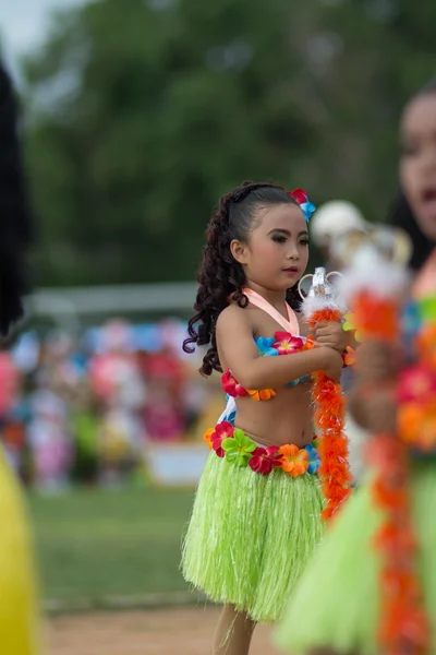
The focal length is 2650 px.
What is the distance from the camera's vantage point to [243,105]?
73.6 meters

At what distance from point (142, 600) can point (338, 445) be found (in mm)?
6689

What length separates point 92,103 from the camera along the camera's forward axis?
78812 millimetres

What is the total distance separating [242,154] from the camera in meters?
71.1

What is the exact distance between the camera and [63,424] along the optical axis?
33187mm

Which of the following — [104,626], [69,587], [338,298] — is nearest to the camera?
[338,298]

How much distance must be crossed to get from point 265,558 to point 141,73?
68760 mm

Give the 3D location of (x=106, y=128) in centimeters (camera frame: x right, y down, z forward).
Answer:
(-330, -587, 7825)

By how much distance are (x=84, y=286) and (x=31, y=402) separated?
3976cm

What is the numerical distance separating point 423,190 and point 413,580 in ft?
3.55

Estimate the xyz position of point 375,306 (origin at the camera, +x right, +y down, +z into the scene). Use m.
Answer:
(0.32, -0.04, 5.32)

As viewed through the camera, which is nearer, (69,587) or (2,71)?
(2,71)

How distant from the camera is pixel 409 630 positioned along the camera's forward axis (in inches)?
199

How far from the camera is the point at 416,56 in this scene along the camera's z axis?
74.7 metres

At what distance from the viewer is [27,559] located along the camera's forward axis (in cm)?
529

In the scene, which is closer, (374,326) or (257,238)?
(374,326)

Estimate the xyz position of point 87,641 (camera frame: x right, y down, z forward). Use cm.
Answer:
(-64, 154, 1307)

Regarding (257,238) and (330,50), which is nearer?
(257,238)

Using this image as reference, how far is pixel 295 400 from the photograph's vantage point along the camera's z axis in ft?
29.7

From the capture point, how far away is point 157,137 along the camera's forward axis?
7369 cm

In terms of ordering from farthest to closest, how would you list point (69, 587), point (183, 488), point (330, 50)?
point (330, 50)
point (183, 488)
point (69, 587)

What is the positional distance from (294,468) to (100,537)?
507 inches

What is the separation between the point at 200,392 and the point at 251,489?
27606 mm
